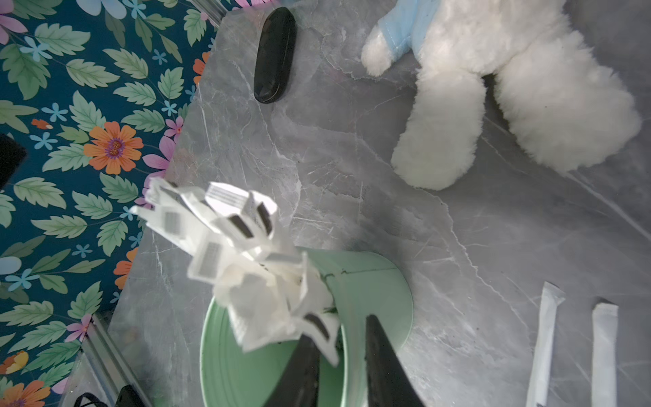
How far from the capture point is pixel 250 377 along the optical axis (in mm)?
147

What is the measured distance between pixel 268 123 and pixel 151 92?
0.355 metres

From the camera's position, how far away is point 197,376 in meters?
0.348

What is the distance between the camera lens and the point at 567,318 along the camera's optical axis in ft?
0.597

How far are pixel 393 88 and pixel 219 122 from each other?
349mm

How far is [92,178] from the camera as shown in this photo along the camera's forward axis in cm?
47.8

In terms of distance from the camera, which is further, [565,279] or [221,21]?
[221,21]

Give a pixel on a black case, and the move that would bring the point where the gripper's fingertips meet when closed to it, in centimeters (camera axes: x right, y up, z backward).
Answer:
(274, 53), offset (-9.9, 26.7, -27.0)

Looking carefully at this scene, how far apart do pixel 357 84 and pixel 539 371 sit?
33.8 centimetres

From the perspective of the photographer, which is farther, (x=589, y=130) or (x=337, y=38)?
(x=337, y=38)

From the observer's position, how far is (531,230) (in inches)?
7.99

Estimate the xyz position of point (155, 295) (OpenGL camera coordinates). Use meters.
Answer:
(-0.348, -0.175, -0.439)

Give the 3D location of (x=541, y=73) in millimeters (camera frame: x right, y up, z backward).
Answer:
(157, 89, -174)

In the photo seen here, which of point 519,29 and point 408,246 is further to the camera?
point 408,246

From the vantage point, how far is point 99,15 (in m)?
0.432

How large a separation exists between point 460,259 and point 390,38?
0.215 meters

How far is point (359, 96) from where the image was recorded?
1.034 feet

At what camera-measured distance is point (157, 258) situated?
460 millimetres
